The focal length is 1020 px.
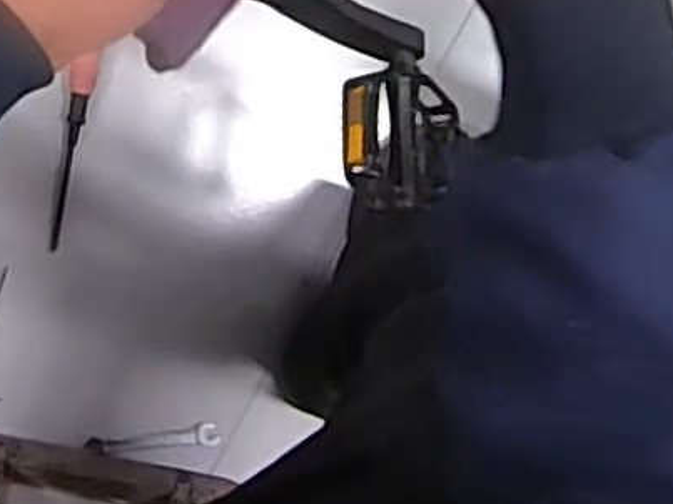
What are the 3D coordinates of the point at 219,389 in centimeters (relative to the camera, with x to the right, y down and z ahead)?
(-10.9, 12.8, 94.2)

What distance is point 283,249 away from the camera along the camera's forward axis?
946 mm

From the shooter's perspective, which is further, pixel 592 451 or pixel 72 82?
pixel 72 82

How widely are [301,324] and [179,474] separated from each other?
17.8cm

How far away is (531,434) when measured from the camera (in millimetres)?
388

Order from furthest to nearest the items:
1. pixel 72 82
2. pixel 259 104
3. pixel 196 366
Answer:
1. pixel 259 104
2. pixel 196 366
3. pixel 72 82

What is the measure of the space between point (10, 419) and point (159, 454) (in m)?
0.140

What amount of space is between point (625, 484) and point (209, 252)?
0.606m

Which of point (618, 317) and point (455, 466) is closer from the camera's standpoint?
point (618, 317)

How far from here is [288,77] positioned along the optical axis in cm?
105.9

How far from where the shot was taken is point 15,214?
0.856 metres

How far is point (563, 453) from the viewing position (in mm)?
380

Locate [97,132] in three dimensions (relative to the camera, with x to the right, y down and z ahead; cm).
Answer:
(-20.8, -10.4, 87.1)

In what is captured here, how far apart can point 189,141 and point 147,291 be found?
0.141 metres

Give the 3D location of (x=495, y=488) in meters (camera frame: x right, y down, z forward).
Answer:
(0.060, 0.092, 0.411)

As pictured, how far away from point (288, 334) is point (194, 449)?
0.450 feet

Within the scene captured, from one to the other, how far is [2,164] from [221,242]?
21.0cm

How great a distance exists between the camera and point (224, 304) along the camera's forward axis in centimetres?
93.8

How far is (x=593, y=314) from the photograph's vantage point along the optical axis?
1.180ft

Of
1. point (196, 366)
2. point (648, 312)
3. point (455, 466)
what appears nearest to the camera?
point (648, 312)

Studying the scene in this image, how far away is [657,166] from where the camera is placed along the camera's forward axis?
34.5 centimetres

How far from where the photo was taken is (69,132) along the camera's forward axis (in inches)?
33.81

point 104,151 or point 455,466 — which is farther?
point 104,151
